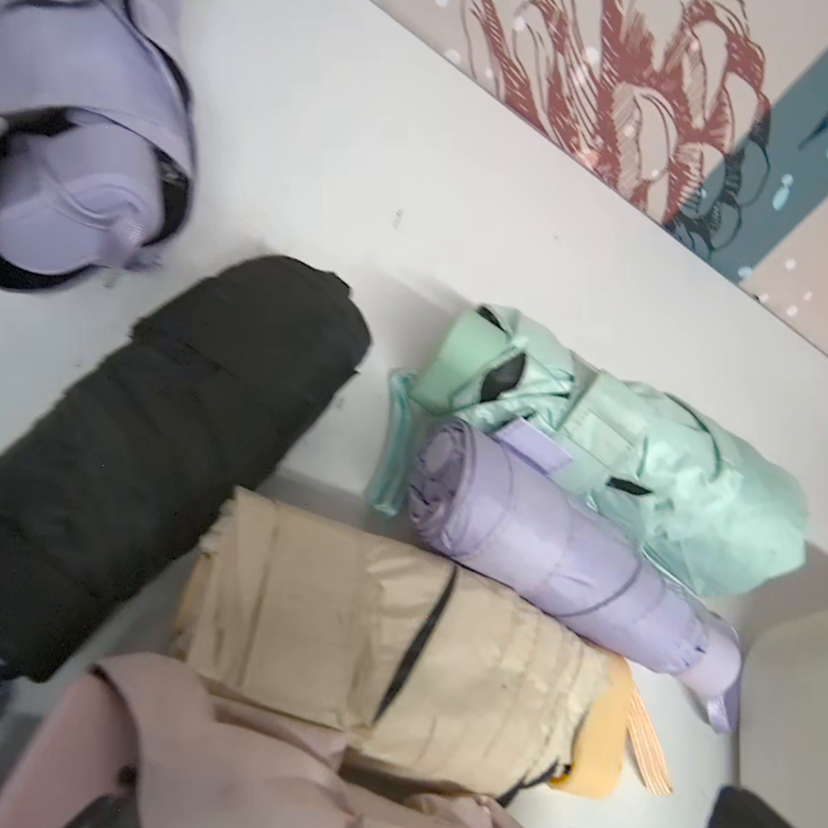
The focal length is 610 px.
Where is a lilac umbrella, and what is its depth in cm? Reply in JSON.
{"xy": [494, 515], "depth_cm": 21.2}
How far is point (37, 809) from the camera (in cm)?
12.1
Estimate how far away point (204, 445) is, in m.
0.187
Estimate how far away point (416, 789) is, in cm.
20.5
